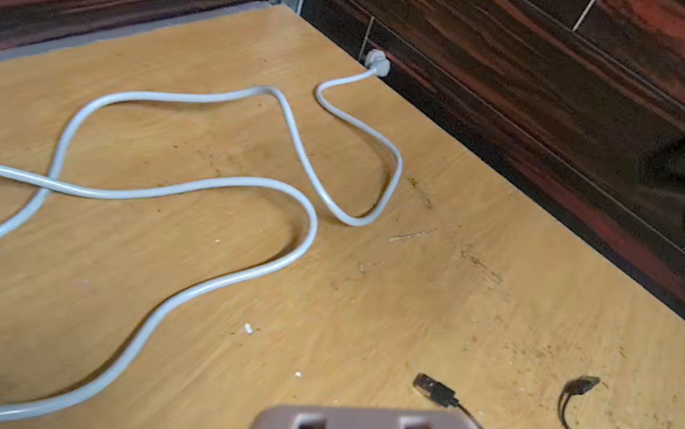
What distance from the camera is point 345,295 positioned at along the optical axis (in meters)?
0.365

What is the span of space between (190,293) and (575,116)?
42.9cm

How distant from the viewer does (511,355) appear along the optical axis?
0.381 m

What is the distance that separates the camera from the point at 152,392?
0.274 meters

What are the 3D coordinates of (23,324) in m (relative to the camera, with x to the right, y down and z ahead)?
(-0.183, 0.060, 0.276)

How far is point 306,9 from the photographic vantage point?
671mm

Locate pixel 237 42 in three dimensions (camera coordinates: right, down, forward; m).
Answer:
(-0.113, -0.173, 0.540)

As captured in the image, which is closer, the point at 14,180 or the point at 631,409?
the point at 14,180

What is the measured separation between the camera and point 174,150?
40.4 cm

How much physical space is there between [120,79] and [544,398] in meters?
0.436

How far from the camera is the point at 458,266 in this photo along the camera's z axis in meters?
0.427

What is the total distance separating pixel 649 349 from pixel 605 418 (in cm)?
11.2

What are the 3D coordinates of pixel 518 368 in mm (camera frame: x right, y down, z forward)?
(141, 115, 374)

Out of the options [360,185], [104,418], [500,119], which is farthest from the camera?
[500,119]

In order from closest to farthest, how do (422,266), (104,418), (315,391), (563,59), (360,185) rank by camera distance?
(104,418) → (315,391) → (422,266) → (360,185) → (563,59)

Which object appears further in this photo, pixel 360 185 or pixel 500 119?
pixel 500 119

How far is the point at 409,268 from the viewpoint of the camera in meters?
0.405

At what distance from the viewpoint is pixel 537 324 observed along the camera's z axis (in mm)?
414

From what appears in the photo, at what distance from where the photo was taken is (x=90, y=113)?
1.314 feet

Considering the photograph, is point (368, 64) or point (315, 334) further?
point (368, 64)

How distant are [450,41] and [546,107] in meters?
0.129

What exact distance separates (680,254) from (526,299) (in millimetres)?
211

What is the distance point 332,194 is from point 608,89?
30.1cm
